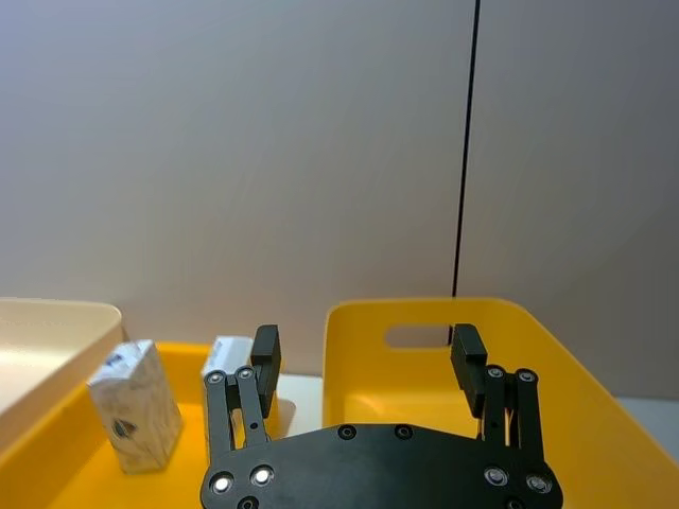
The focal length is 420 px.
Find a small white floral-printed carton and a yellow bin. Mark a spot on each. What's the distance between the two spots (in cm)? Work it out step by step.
Small white floral-printed carton: pixel (131, 392), depth: about 33.9 cm
Yellow bin: pixel (607, 463), depth: about 28.8 cm
Gap across the image: about 35.9 cm
Depth gap = 33.9 - 28.8 = 5.1 cm
Total distance = sqrt(gap across the image^2 + depth gap^2) = sqrt(35.9^2 + 5.1^2) = 36.3 cm
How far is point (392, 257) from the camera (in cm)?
44.9
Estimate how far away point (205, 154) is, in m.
0.437
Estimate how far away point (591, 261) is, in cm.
41.9
